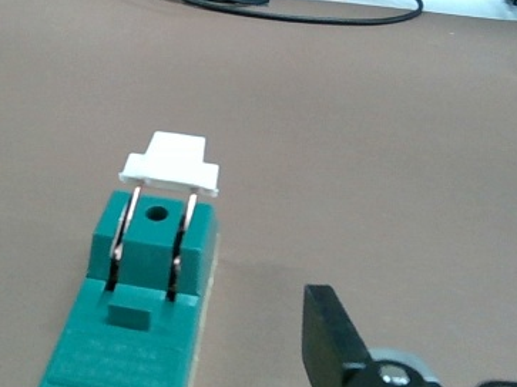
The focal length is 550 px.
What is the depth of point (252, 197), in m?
0.300
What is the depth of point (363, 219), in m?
0.286
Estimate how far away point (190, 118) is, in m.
0.370
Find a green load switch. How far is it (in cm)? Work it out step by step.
Location: (133, 336)
Endpoints: (68, 315), (197, 346)
Size in the image = √((197 − 68)² + (346 − 315)²) = 133 px
True size ≈ 4.4 cm
Depth = focal length × true size / size in the image = 550 × 4.4 / 133 = 18.2 cm
